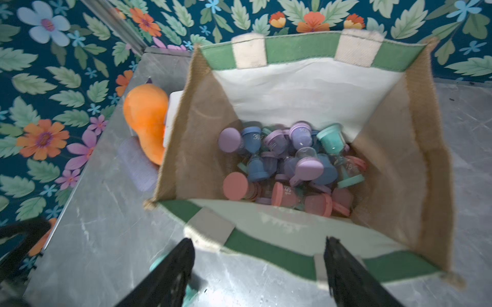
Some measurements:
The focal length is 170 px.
Q: Which side should I shove the orange plush toy from, right or left, so it slides out of the frame across the closer side edge?
A: Right.
Q: Measuring sideways from the orange plush toy, which edge of the frame, left or right, could a ruler reach in the shortest distance?
A: Left.
